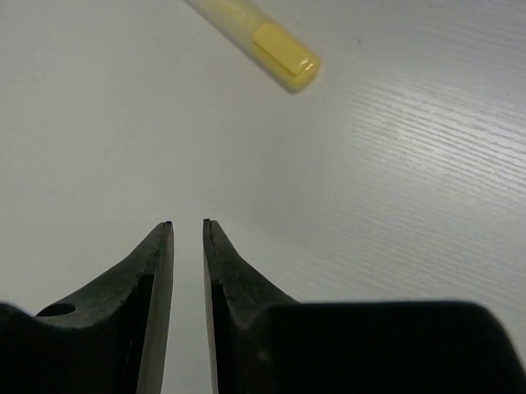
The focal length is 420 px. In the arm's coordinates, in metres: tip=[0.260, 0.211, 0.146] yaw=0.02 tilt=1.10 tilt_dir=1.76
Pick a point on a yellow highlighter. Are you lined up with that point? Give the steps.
Yellow highlighter: pixel (234, 14)
Going straight down, the gripper lands at: (254, 242)
Error right in the picture ~ -0.004 m
Error up in the picture ~ 0.146 m
Picture right, in the arm's axes = (cos(yaw), sin(yaw)) = (cos(0.02), sin(0.02)) = (1.000, 0.020)
Picture up, in the arm's axes = (-sin(yaw), cos(yaw)) = (-0.020, 1.000)
Move = error right * picture right + error up * picture up = -0.004 * (1.000, 0.020) + 0.146 * (-0.020, 1.000) = (-0.007, 0.146) m
Goal = tip + move = (0.260, 0.211) + (-0.007, 0.146) = (0.253, 0.357) m
Distance to move = sqrt((-0.007)**2 + 0.146**2) = 0.146 m
Lined up (within 0.02 m)? 0.146 >= 0.02, so no
